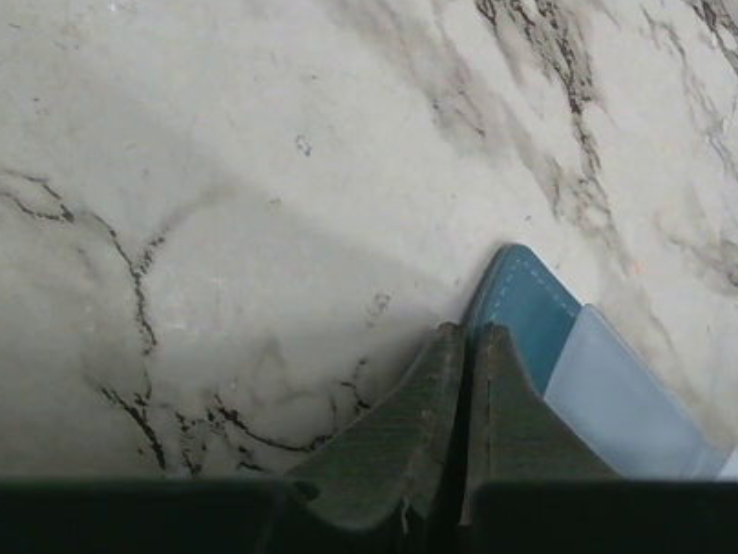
### Give me the difference in range between the spot at (587,159) and the spot at (400,165), the first being farther. Use centimeters.
2.7 centimetres

### Does the spot at (726,85) fall at a range of less than 50 centimetres from the camera?
Yes

### Depth to the spot at (616,264), please. Use centimeters.
17.9 centimetres

### What's the distance between the spot at (726,85) and the spot at (492,267)? Use centimeters.
9.9 centimetres

